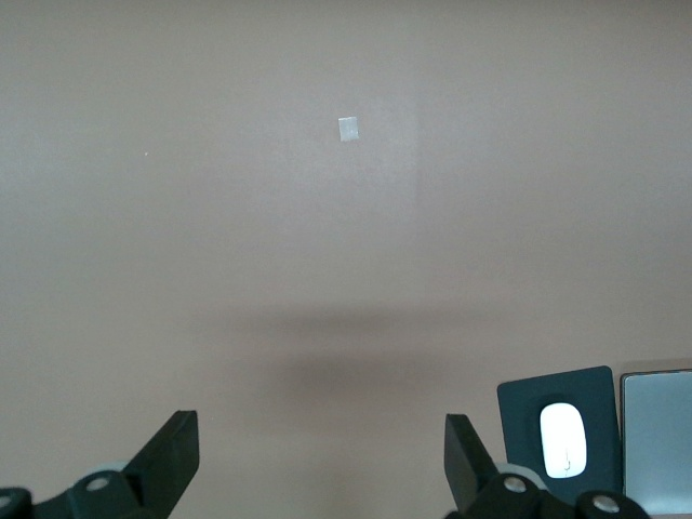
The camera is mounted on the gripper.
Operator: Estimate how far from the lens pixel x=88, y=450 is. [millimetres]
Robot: The depth is 625 millimetres.
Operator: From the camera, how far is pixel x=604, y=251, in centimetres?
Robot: Looks like 56.4 centimetres.
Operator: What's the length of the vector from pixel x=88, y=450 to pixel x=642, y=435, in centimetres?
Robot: Somewhere around 80.6 centimetres.
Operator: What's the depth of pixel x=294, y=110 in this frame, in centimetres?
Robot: It's 55.7 centimetres away.
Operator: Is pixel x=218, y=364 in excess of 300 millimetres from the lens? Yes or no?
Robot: Yes
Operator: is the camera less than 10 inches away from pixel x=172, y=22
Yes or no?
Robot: No
